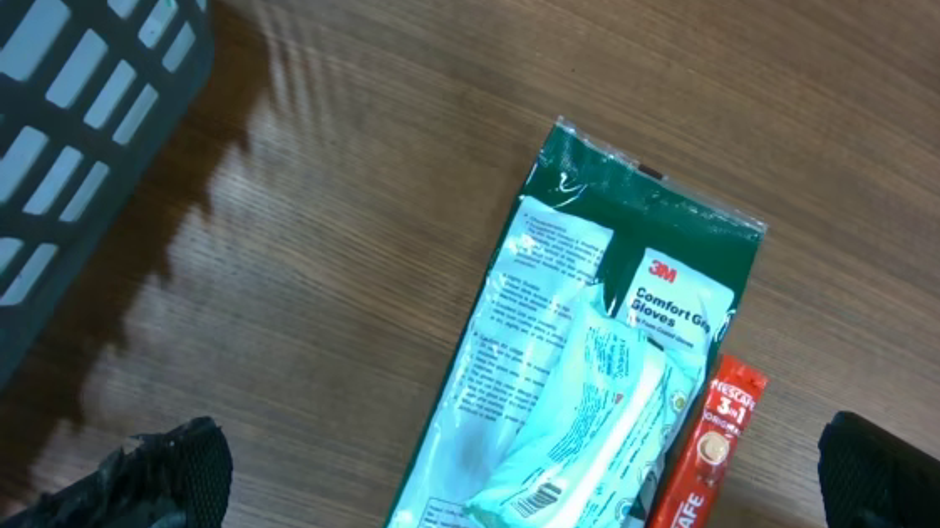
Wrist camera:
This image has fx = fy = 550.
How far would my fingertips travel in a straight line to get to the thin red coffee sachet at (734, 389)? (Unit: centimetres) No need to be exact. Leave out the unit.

24

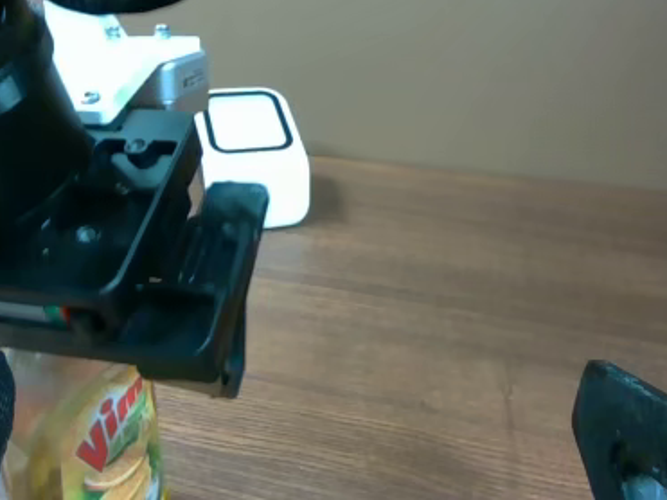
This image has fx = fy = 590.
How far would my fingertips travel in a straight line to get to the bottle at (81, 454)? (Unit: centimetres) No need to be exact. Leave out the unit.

14

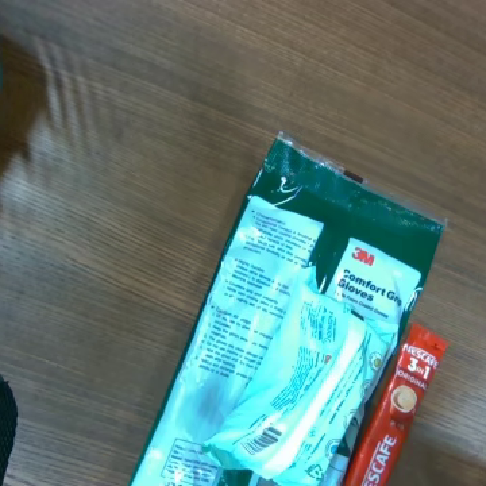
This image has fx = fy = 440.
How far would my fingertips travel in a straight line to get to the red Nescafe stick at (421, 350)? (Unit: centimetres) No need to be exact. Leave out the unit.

24

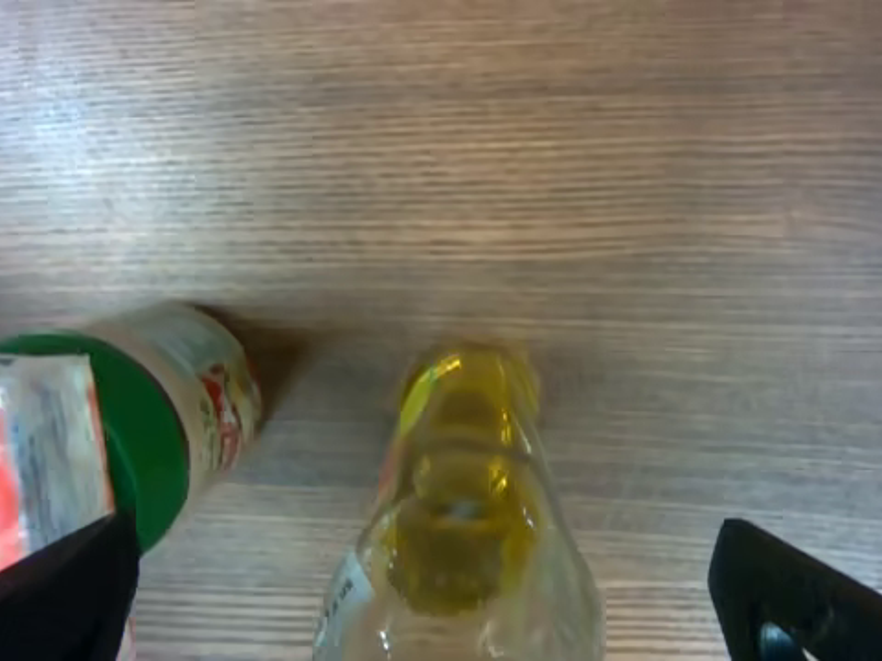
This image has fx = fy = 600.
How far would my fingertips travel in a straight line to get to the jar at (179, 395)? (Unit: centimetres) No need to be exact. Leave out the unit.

9

